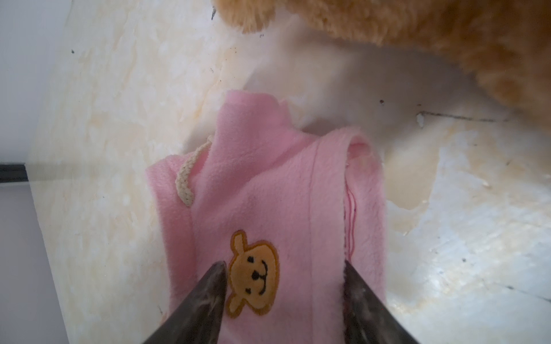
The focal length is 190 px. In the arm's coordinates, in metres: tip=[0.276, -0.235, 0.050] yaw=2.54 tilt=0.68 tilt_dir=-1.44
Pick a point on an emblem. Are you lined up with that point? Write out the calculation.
Emblem: pixel (253, 277)
Where the gripper would land, going straight down: (276, 274)
Gap right in the picture ≈ -0.012 m
Gap up in the picture ≈ -0.002 m
Picture right, in the arm's axes = (cos(yaw), sin(yaw)) = (cos(2.54), sin(2.54)) = (-0.824, 0.566)
Picture up, in the arm's axes = (-sin(yaw), cos(yaw)) = (-0.566, -0.824)
Move = gap right * picture right + gap up * picture up = -0.012 * (-0.824, 0.566) + (-0.002) * (-0.566, -0.824) = (0.011, -0.005) m
Target = tip + move = (0.276, -0.235) + (0.011, -0.005) = (0.287, -0.240) m
Length of the move = sqrt(0.011^2 + (-0.005)^2) = 0.012 m
Lined up (within 0.02 m)? 0.012 < 0.02, so yes
